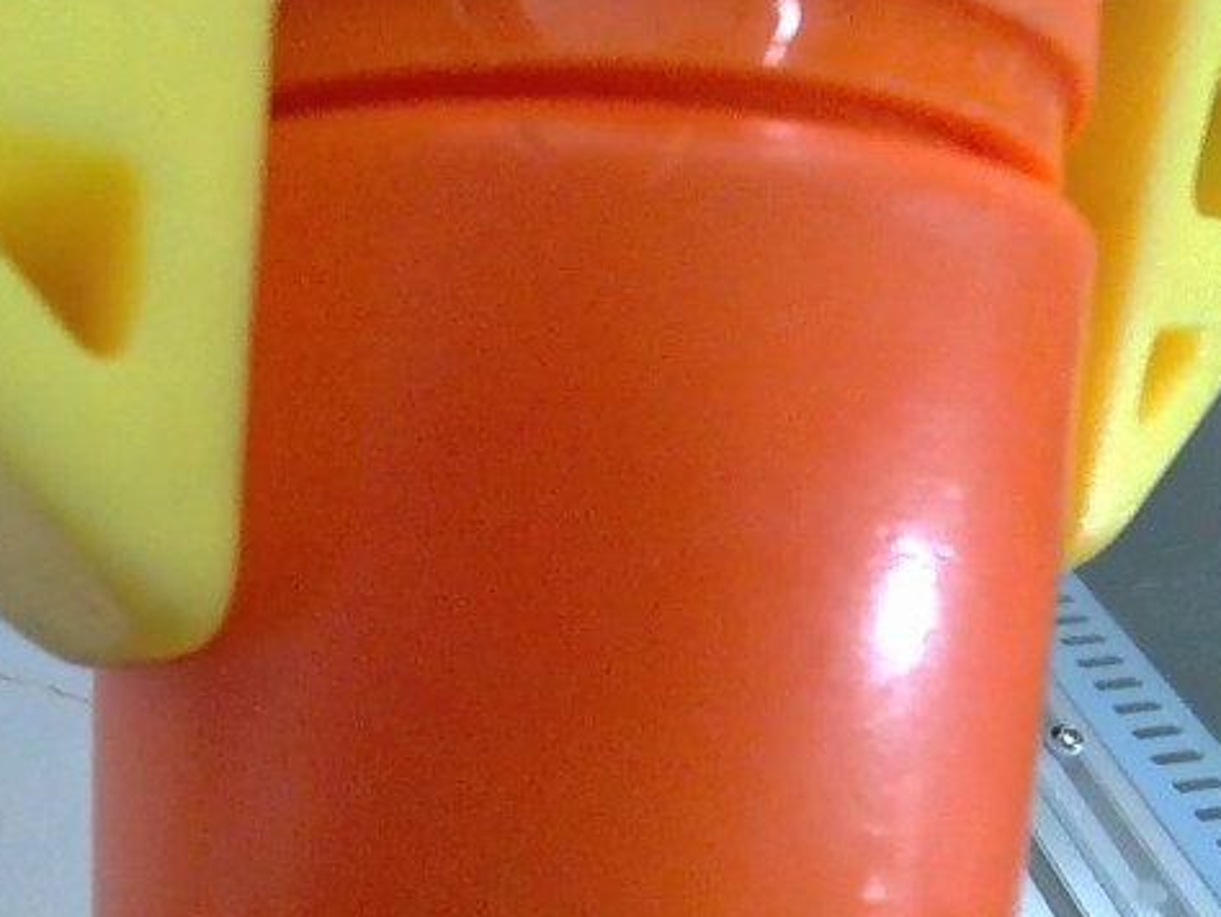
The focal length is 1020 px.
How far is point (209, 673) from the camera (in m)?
0.049
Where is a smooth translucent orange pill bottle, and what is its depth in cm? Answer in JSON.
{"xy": [565, 838], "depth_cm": 4.6}
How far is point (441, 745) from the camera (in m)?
0.046
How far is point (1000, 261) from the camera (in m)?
0.046
